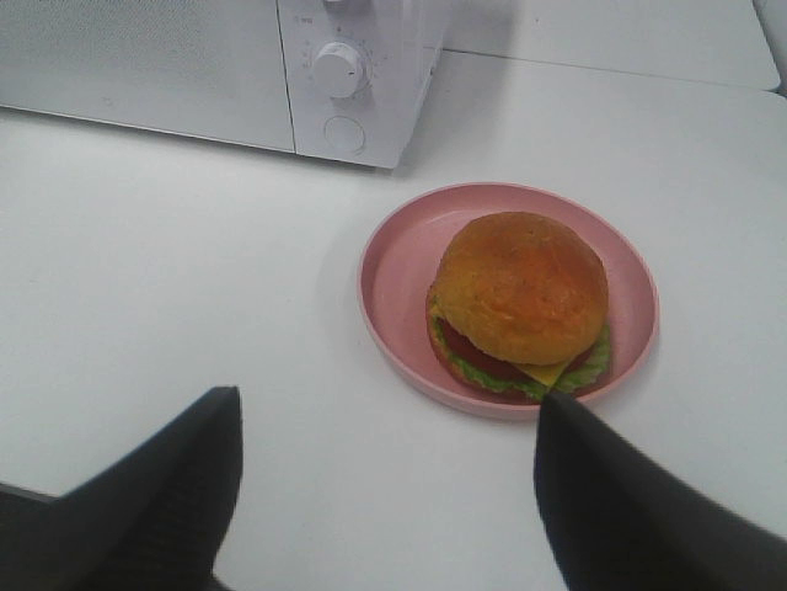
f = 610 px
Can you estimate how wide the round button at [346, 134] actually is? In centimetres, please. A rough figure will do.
about 3 cm

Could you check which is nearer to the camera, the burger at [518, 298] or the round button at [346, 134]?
the burger

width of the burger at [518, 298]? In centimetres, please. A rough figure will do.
about 11 cm

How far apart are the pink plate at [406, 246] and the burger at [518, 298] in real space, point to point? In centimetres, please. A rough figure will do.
about 15 cm

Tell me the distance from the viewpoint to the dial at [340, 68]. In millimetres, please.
about 450 mm

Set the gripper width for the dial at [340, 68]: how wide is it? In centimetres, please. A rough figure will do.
about 4 cm

